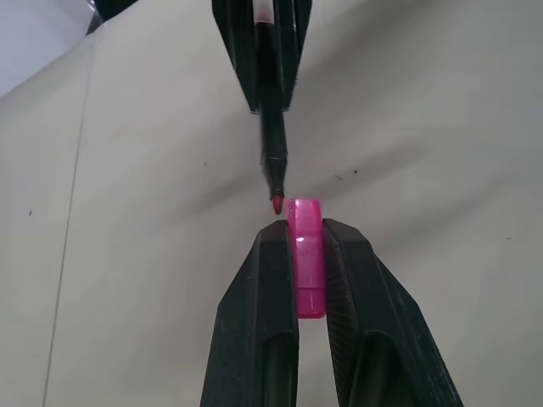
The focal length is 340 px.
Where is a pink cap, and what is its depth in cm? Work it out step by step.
Pixel: (305, 255)
Opposite edges: (303, 200), (315, 318)
Size in the image = √((315 − 303)² + (318 − 200)²) = 119 px
Real size ≈ 3.3 cm
Distance = focal length × real size / size in the image = 340 × 3.3 / 119 = 9.4 cm
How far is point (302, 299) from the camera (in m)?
0.083
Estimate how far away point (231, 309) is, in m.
0.065
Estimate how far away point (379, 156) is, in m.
0.188
